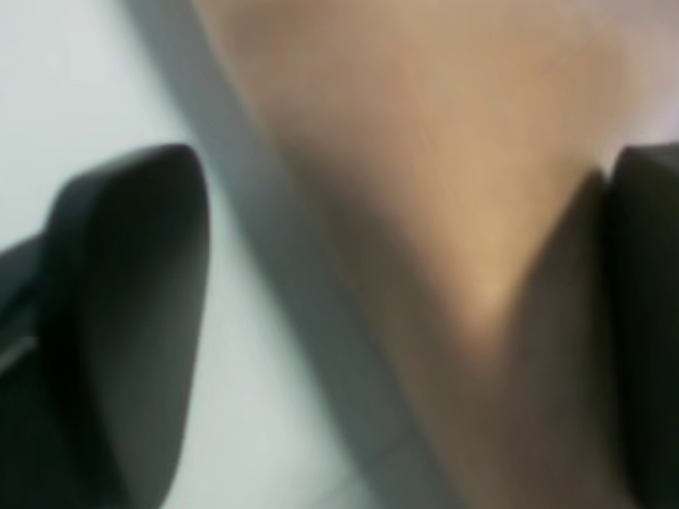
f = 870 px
What's the camera depth reading for the point at (90, 305)? (Unit: centimetres) Leave out the unit.
8.3
If you measured straight from the point at (537, 329) to the point at (90, 305) with a ruler, what would you get? (Unit: centimetres) Leave out the unit.
5.0
how far is it the point at (277, 457) to the point at (112, 225)
(Unit: centimetres) Leave out the unit.
5.0
Tell me how far it is between the point at (128, 230) and the point at (438, 85). (Unit: centimetres) Leave out the unit.
4.1
camera to the point at (128, 230) distance pls
(Unit: centimetres) Leave out the unit.
9.2
